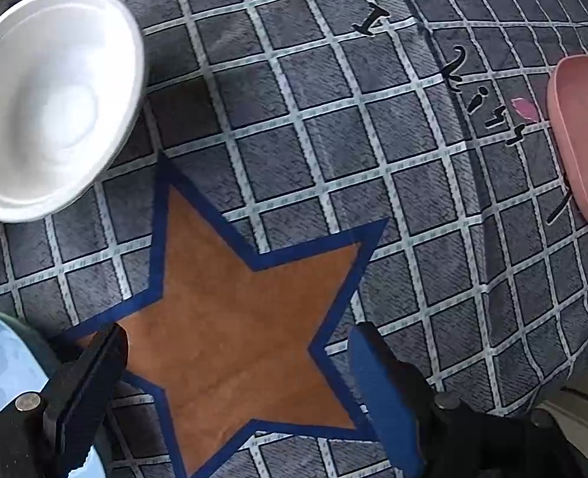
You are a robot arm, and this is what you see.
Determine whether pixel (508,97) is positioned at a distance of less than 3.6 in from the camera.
no
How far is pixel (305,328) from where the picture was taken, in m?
0.202 m
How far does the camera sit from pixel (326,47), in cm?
20.7 cm
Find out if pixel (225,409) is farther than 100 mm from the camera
yes
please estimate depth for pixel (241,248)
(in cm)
19.9 cm
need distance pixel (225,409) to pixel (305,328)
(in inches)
2.7 in
